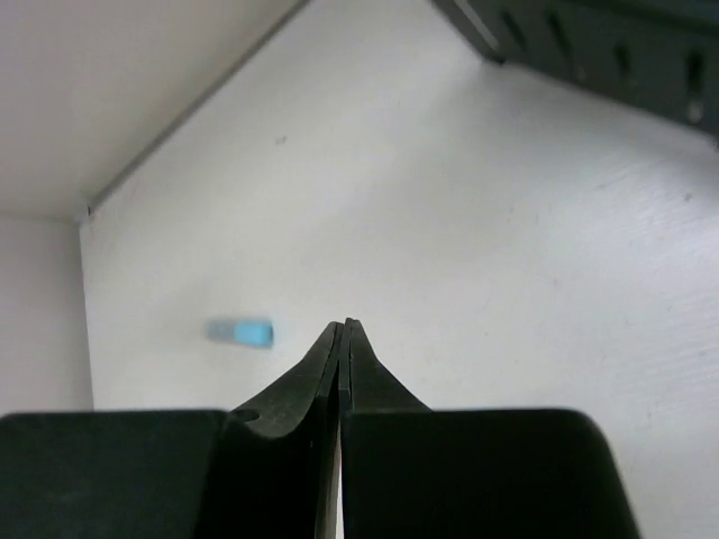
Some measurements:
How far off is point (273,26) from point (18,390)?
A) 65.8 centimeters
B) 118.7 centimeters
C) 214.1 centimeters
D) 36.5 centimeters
A
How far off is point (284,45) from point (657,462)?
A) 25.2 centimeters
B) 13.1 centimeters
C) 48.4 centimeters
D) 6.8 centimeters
C
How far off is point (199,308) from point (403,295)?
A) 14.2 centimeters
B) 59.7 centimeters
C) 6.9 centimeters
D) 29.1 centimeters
D
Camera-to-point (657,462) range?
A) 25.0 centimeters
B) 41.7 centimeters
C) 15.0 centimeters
A
